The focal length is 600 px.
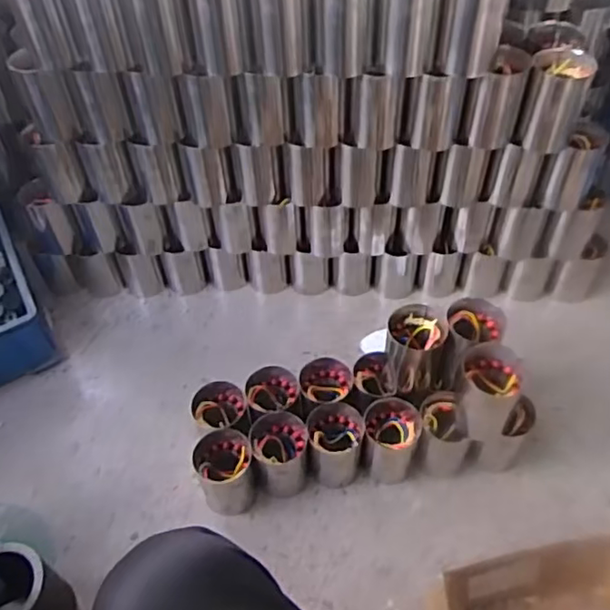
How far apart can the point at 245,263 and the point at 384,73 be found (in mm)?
497

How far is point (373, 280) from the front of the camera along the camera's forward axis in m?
1.26

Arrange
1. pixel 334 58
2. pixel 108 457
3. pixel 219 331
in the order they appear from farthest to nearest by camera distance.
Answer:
pixel 219 331, pixel 108 457, pixel 334 58

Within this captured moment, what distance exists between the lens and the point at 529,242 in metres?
1.16

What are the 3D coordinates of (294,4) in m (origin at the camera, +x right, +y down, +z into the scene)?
(-0.015, -0.418, 0.832)

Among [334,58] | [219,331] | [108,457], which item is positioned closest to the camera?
[334,58]

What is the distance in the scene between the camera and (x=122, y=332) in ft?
4.02

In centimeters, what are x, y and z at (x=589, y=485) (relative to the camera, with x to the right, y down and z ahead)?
(48.7, 30.8, 102.5)

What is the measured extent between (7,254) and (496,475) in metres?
1.01

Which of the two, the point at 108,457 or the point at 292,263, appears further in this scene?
the point at 292,263

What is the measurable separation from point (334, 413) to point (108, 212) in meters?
0.57

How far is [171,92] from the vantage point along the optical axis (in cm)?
94.5

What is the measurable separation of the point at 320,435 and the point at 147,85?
0.62 meters

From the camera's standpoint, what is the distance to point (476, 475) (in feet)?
3.32

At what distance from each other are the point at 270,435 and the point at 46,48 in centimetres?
69.0

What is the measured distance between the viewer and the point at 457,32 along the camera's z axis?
2.784ft

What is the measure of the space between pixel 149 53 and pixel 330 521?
0.78m

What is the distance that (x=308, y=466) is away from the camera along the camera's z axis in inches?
38.21

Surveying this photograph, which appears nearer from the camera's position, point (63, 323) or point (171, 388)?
point (171, 388)

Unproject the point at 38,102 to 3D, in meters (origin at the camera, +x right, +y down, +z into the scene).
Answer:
(-0.434, -0.330, 0.974)

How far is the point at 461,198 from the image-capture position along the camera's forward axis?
108.8cm

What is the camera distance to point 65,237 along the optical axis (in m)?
1.18

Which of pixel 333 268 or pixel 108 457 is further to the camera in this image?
pixel 333 268
